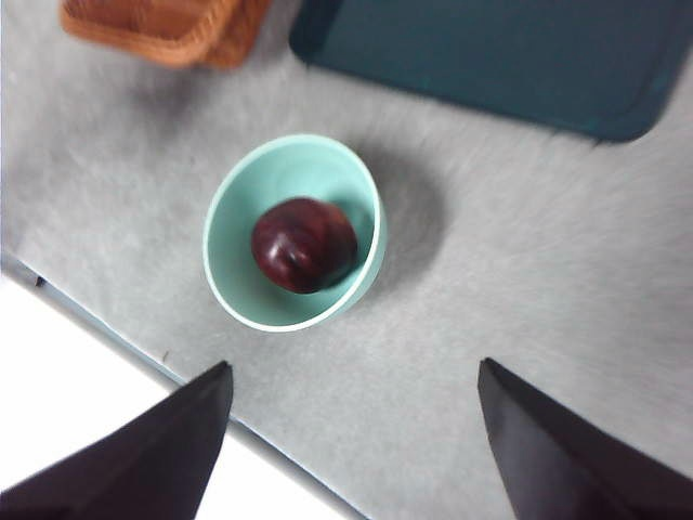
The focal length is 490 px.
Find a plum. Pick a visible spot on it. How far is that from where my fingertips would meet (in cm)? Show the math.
Where the fingertips would meet: at (359, 375), depth: about 12.3 cm
Plum: at (304, 246), depth: about 28.1 cm
Ahead = object depth - fingertip depth = 28.1 - 12.3 = 15.8 cm
Right of the fingertips: about -3.0 cm
Down from the fingertips: about -3.7 cm
Straight-line distance = sqrt(ahead^2 + right^2 + down^2) = sqrt(15.8^2 + (-3.0)^2 + (-3.7)^2) = 16.5 cm
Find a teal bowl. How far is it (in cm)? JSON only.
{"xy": [292, 167], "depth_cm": 33.0}
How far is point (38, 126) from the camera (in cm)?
50.2
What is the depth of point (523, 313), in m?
0.278
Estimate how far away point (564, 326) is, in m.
0.268
